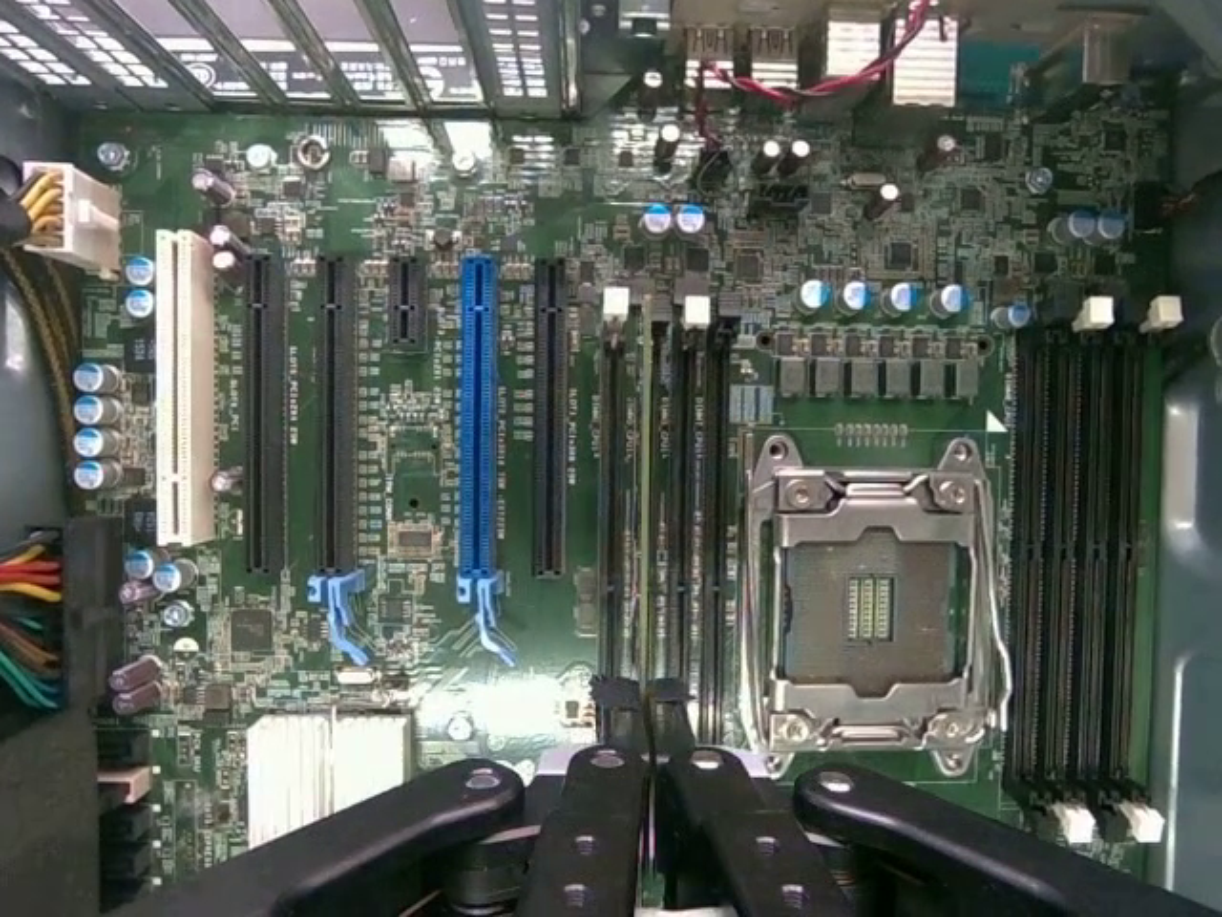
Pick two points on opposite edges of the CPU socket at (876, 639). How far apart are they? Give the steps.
Real size: about 8.2 cm
Edges: (875, 747), (878, 470)
Size in the image = sqrt((878 - 875)^2 + (747 - 470)^2) = 277 px
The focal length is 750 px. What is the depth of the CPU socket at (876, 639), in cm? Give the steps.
Depth = focal length * real size / size in the image = 750 * 8.2 / 277 = 22.2 cm
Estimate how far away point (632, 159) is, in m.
0.219
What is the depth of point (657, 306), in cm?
20.4
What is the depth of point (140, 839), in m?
0.218
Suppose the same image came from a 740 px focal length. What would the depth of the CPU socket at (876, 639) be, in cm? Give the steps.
Depth = focal length * real size / size in the image = 740 * 8.2 / 277 = 21.9 cm
